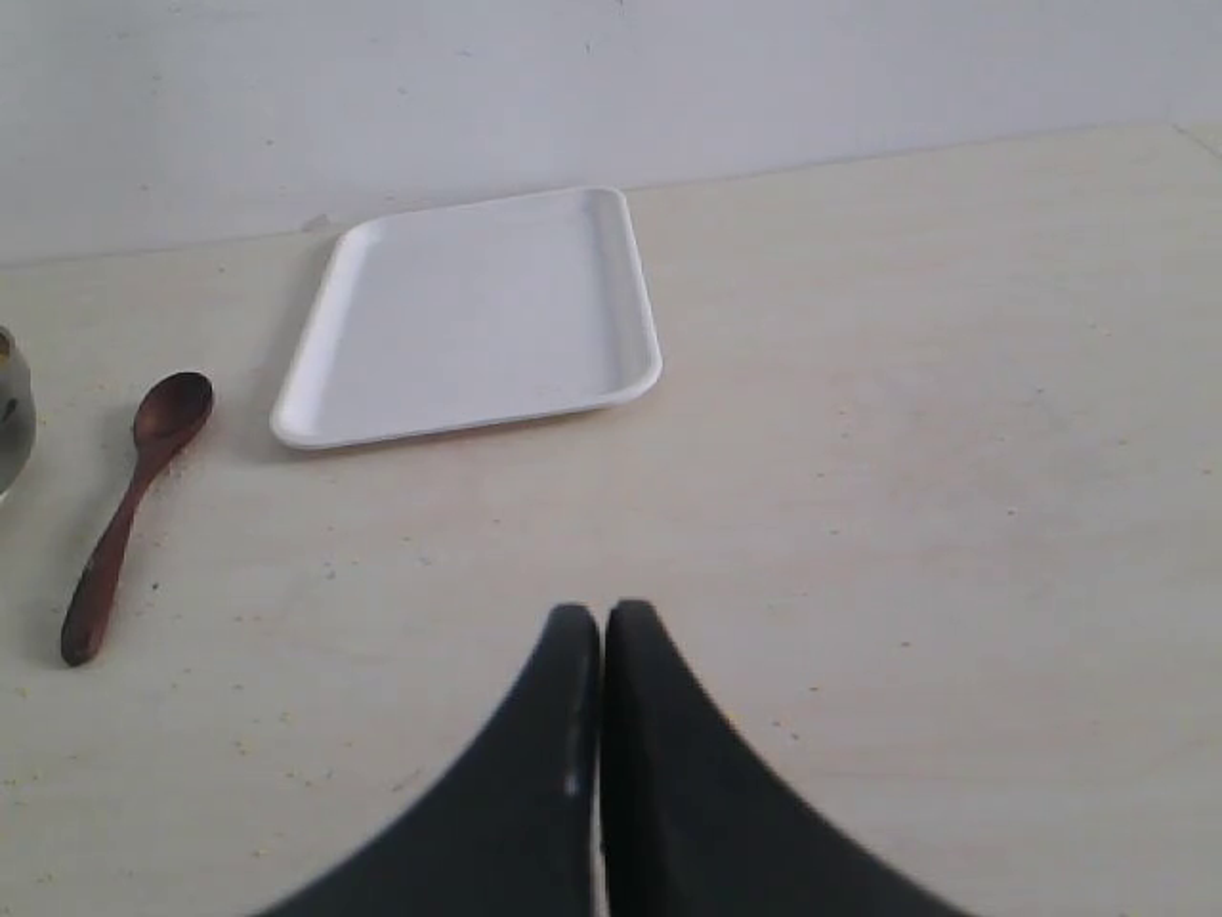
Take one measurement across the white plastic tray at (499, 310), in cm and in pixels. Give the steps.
True size ~ 19.3 cm
Edges: (302, 340), (644, 290)
Size in pixels = sqrt((644 - 302)**2 + (340 - 290)**2) = 346 px
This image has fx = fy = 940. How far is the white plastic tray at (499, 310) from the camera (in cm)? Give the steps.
Distance = focal length * true size / size in pixels = 940 * 19.3 / 346 = 52.4 cm
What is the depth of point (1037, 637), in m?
0.319
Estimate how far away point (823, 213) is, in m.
0.595
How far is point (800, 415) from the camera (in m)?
0.433
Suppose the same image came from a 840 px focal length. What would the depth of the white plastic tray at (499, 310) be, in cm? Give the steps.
Distance = focal length * true size / size in pixels = 840 * 19.3 / 346 = 46.9 cm
